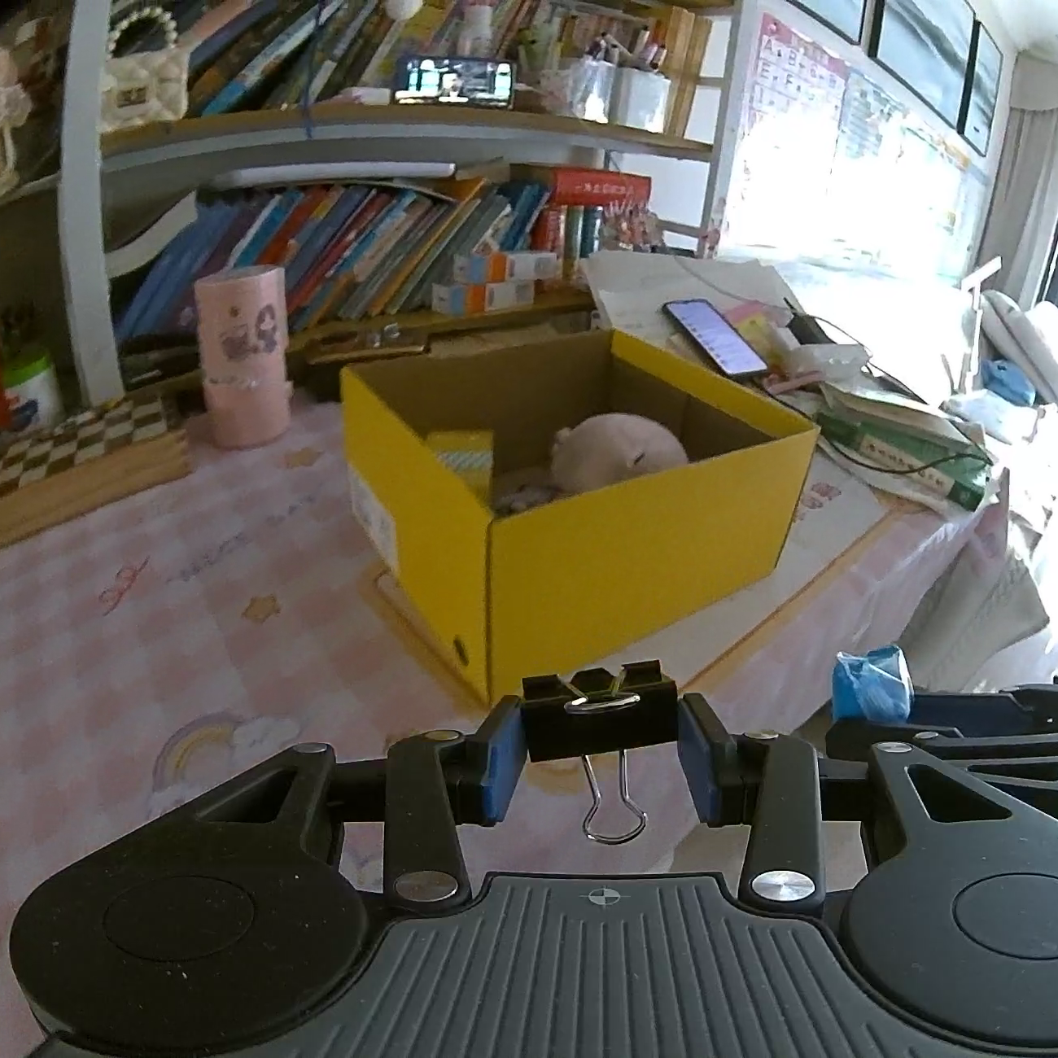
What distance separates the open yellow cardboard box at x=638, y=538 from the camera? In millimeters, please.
306mm
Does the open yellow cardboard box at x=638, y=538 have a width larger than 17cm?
yes
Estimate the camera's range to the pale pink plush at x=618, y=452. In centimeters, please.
36cm
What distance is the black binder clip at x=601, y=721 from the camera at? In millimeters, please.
141mm
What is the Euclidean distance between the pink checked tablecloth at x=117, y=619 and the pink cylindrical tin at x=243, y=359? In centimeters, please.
26cm
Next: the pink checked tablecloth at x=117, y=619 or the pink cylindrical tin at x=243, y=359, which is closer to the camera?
the pink checked tablecloth
